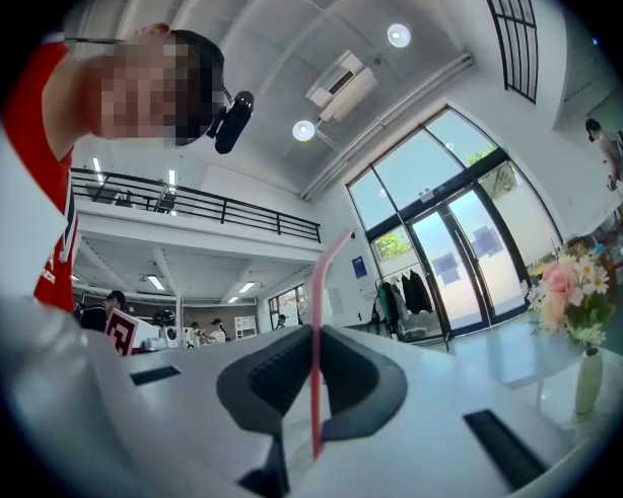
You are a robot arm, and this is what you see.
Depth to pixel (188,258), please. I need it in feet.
9.7 ft.
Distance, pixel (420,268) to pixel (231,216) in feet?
13.2 ft.
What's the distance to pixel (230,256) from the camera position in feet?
8.9 ft.
